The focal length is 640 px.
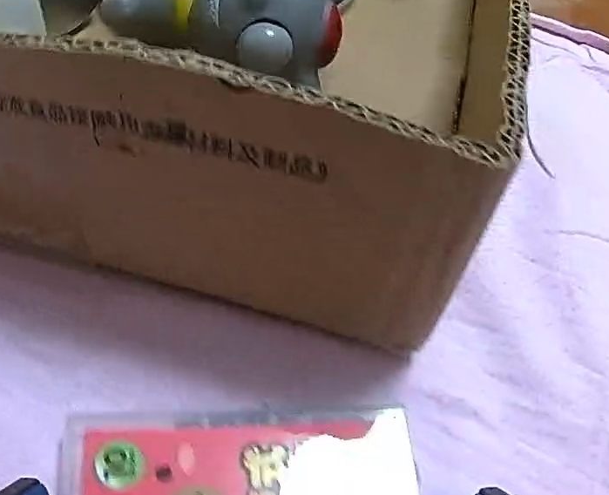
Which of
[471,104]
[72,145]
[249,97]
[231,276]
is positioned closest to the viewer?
[249,97]

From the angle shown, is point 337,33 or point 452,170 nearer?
point 452,170

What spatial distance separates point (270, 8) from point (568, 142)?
14.3 cm

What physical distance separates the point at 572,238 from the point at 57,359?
17.7cm

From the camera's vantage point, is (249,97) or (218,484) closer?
(249,97)

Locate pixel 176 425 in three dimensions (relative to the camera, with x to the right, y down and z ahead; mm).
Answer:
(-32, 44, 154)

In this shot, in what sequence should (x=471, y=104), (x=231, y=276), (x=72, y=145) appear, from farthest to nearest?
1. (x=471, y=104)
2. (x=231, y=276)
3. (x=72, y=145)

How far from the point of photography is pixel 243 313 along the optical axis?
183 millimetres

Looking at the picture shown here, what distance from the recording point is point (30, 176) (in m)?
0.156

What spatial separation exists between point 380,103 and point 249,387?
4.44 inches

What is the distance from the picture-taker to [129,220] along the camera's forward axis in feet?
0.525

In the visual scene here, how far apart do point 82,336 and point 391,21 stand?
0.187m

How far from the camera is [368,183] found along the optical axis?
132 millimetres

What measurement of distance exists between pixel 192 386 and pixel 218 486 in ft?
0.104

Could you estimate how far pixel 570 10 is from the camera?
35.1 cm

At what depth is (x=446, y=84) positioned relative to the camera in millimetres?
239

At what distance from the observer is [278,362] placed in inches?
6.90

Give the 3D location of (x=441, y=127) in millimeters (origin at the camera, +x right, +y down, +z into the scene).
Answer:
(47, -42, 220)

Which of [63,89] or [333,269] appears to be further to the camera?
[333,269]

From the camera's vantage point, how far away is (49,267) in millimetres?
184

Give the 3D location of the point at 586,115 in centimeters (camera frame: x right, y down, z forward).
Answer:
(12.8, -6.3, 27.3)

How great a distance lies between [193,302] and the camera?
18.3 cm

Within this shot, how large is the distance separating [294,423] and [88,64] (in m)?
0.098
